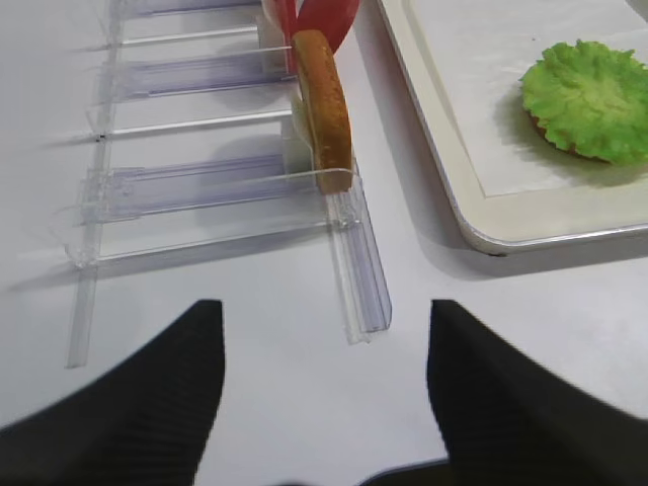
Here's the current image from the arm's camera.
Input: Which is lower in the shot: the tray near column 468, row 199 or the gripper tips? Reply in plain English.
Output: In the shot, the gripper tips appear lower than the tray near column 468, row 199.
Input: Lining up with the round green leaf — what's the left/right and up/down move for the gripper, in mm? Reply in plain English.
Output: Needs 190 mm right and 19 mm up to point at the round green leaf.
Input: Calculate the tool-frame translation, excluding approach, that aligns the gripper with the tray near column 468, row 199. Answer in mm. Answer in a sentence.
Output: The alignment correction needed for the tray near column 468, row 199 in the gripper frame is 94 mm right and 35 mm down.
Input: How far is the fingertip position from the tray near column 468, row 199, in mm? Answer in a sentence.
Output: The gap is 225 mm.
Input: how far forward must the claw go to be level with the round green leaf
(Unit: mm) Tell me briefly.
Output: Looks like 254 mm.
